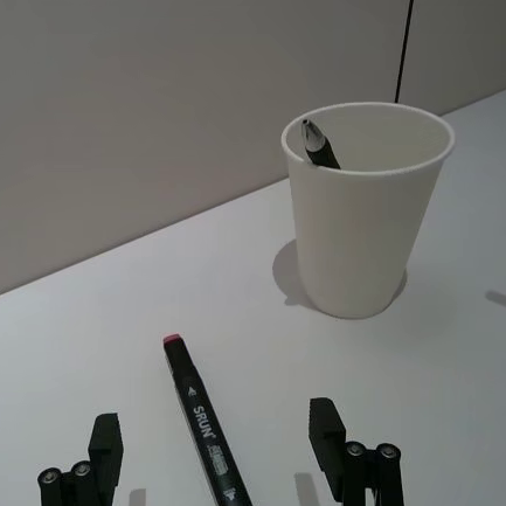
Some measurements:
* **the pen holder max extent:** 4.8 in.
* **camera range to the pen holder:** 9.1 in.
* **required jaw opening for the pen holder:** 2.9 in.
